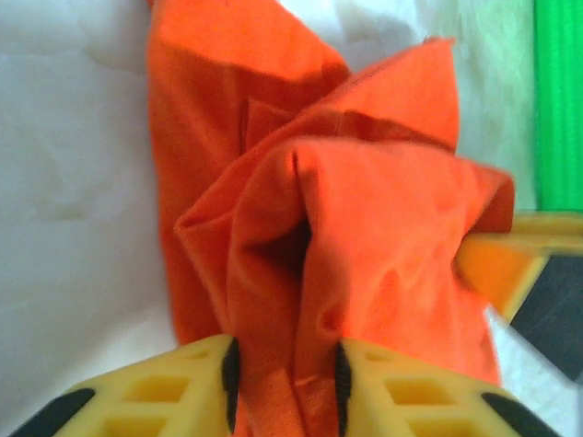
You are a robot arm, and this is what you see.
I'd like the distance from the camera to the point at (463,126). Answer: 27.0 cm.
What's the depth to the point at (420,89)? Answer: 16.3 cm.
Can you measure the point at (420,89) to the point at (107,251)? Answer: 14.3 cm.
